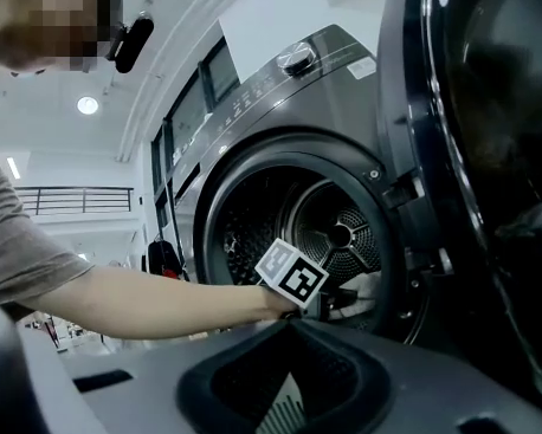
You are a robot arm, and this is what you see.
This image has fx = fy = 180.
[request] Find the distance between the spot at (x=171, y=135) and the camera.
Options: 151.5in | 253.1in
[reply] 151.5in
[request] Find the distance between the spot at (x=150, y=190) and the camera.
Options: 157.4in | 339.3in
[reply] 157.4in
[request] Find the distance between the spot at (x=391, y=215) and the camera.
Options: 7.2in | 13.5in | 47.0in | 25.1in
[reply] 7.2in
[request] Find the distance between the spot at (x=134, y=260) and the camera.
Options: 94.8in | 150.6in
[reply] 150.6in
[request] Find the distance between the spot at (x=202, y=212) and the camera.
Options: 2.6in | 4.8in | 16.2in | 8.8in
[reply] 16.2in
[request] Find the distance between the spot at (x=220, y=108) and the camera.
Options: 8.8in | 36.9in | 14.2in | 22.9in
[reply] 14.2in
